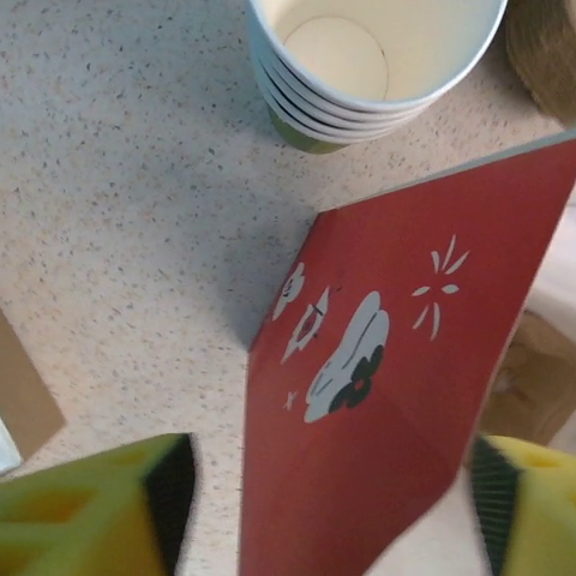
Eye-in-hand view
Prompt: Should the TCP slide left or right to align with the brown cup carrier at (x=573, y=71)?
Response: Right.

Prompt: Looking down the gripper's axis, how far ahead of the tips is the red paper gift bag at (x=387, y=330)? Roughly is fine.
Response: 4 centimeters.

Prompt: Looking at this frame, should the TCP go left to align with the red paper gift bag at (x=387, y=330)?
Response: Nope.

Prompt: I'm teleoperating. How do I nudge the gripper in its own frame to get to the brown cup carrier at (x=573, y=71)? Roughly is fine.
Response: Right 13 centimeters; up 6 centimeters; forward 22 centimeters.

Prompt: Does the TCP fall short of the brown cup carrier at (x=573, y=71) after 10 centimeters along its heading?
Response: Yep.

